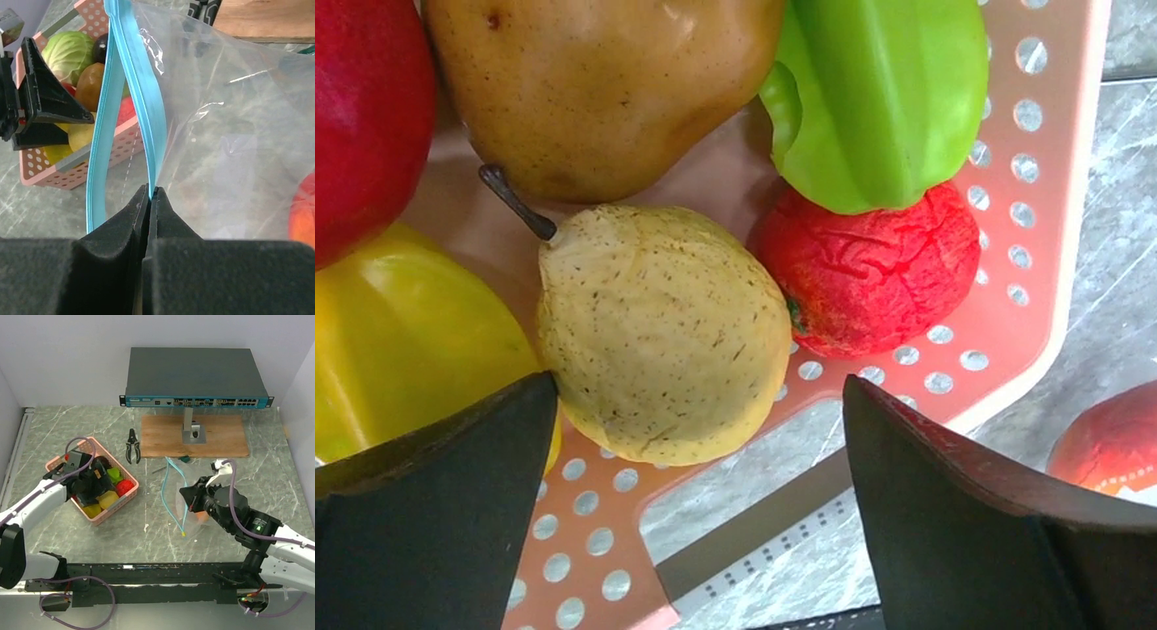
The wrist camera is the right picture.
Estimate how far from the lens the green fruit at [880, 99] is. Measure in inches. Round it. Approximately 5 inches
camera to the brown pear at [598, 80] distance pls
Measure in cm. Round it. Approximately 10 centimetres
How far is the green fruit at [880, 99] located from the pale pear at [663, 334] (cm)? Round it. Approximately 7 centimetres
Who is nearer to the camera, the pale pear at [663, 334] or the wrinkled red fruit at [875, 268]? The pale pear
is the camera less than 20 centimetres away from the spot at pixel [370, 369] Yep
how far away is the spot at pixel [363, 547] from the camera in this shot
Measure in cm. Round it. Approximately 7 centimetres
